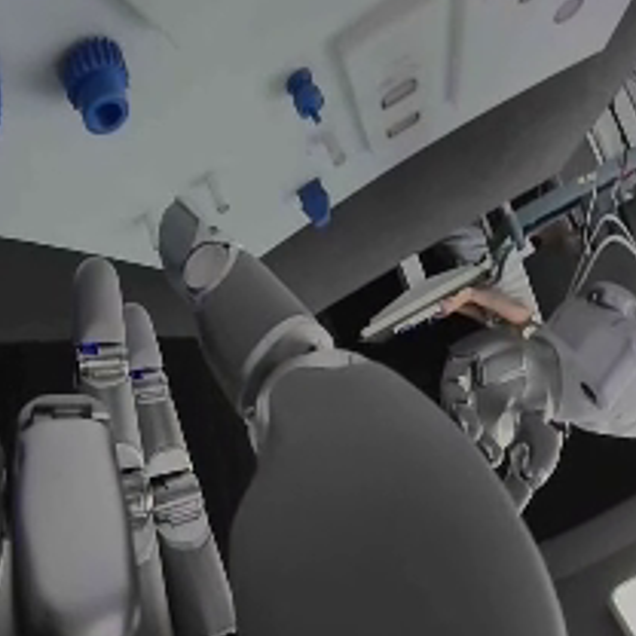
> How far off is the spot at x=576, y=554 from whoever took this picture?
roughly 94 in
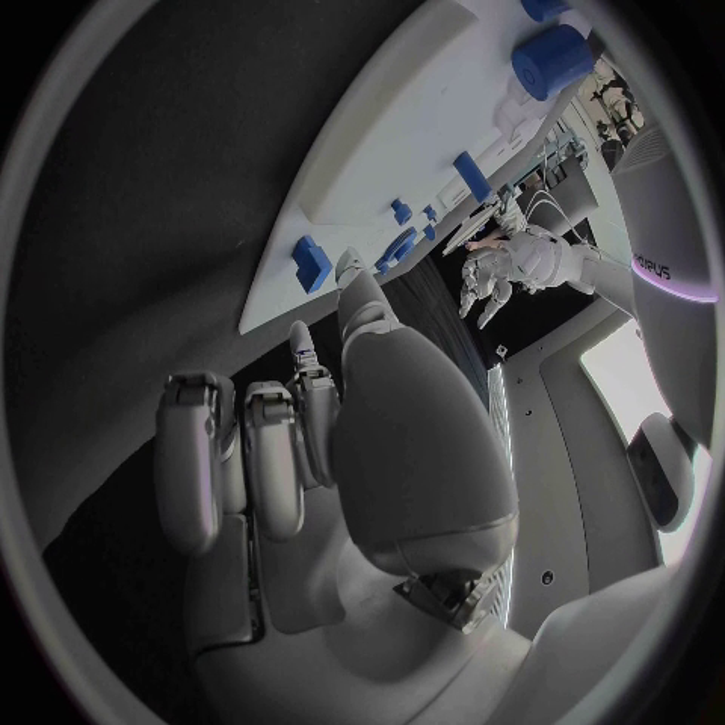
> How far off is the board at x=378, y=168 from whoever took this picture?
roughly 3 in
